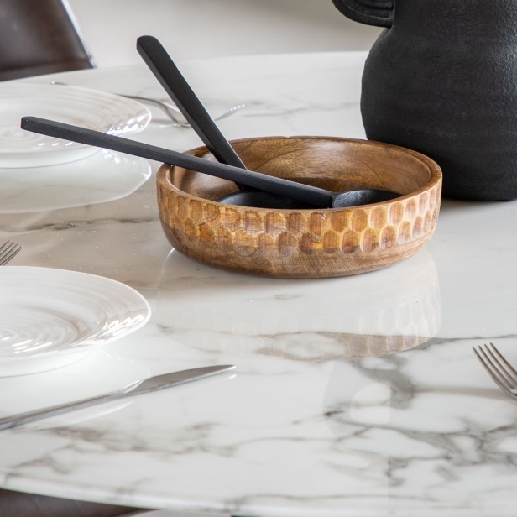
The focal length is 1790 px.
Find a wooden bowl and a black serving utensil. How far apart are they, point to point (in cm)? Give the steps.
Wooden bowl: at (305, 227), depth: about 139.1 cm
Black serving utensil: at (206, 165), depth: about 145.9 cm
Offset in the image plane: about 9.7 cm
Depth offset = 145.9 - 139.1 = 6.8 cm
Total distance = sqrt(offset in the image plane^2 + depth offset^2) = sqrt(9.7^2 + 6.8^2) = 11.8 cm
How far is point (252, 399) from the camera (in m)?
1.25
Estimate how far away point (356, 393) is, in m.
1.26
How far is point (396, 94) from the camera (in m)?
1.57
